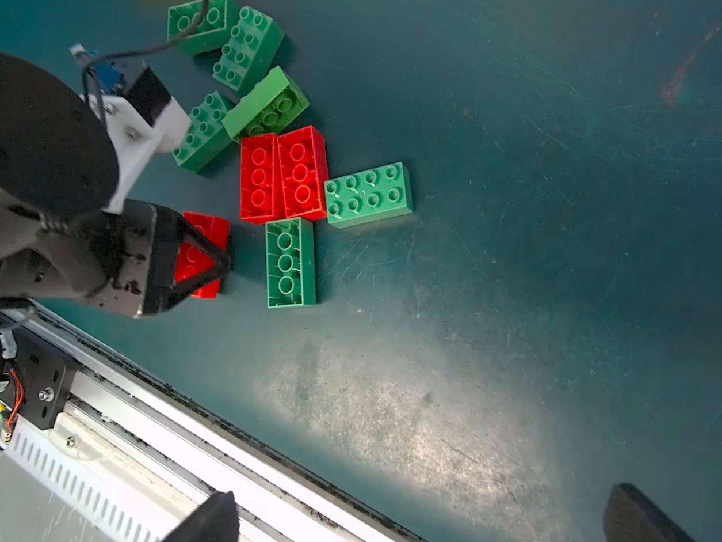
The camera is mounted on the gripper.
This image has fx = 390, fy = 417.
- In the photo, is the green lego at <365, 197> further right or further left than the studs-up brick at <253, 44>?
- right
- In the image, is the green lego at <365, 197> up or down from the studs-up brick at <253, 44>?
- down
